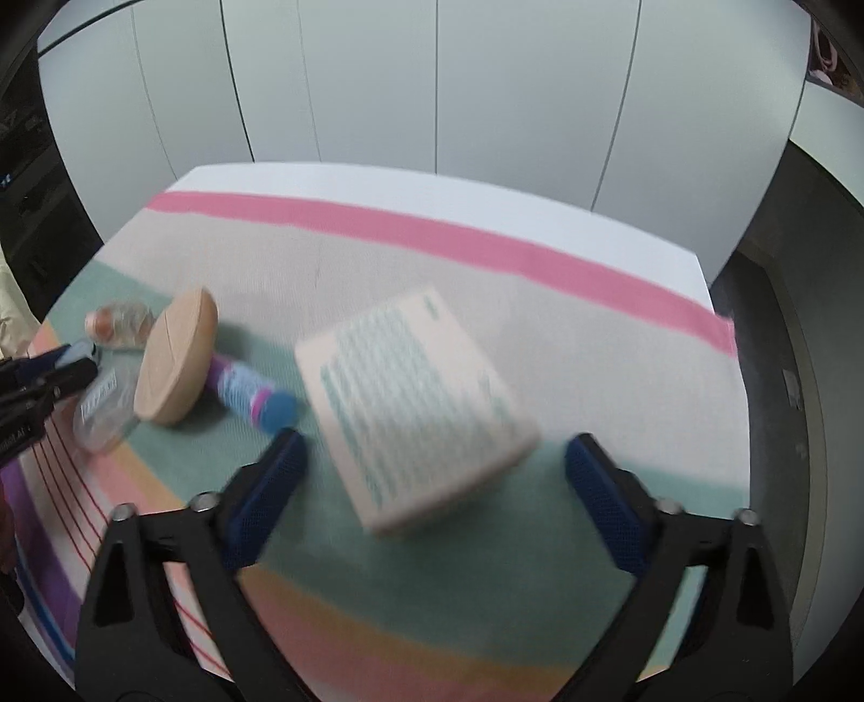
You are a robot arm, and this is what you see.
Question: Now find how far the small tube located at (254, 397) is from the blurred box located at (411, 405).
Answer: Around 6.8 centimeters

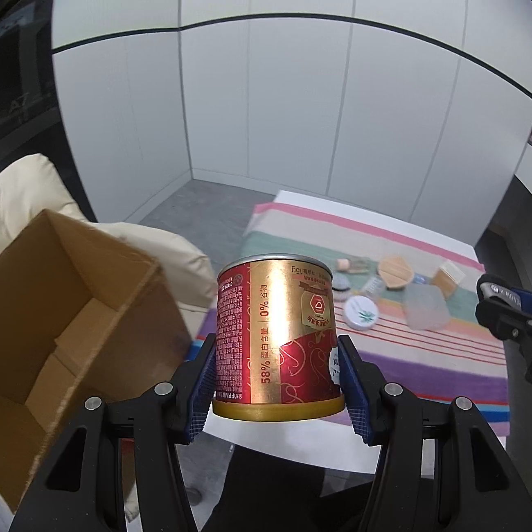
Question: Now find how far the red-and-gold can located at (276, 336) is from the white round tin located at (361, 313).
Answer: Around 30.4 centimeters

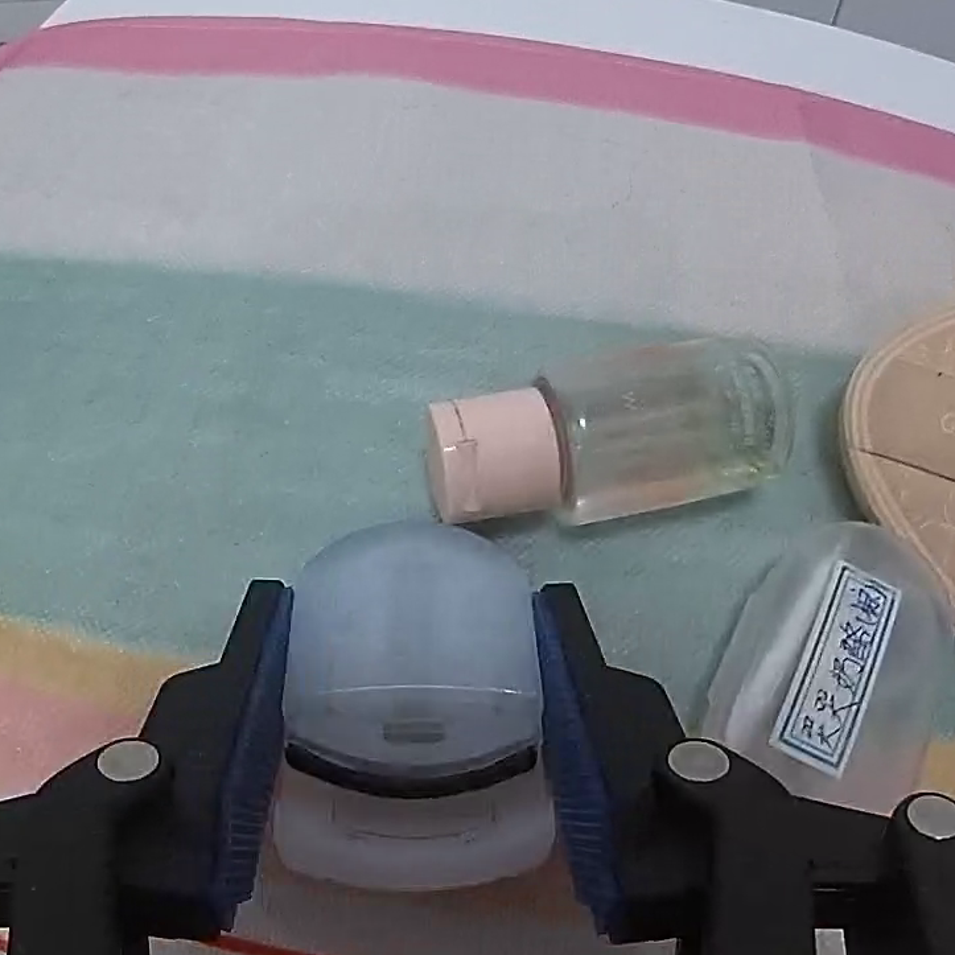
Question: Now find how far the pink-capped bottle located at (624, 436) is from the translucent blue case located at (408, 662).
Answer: Around 5.0 centimeters

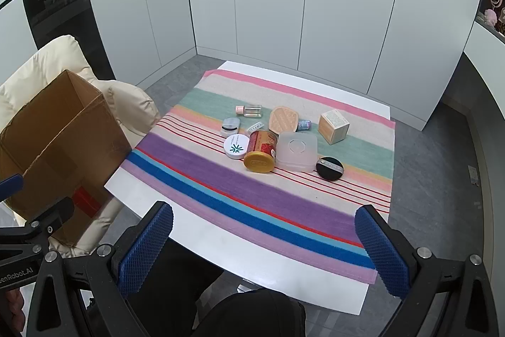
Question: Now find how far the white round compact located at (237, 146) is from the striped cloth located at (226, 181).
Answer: Around 7.6 centimeters

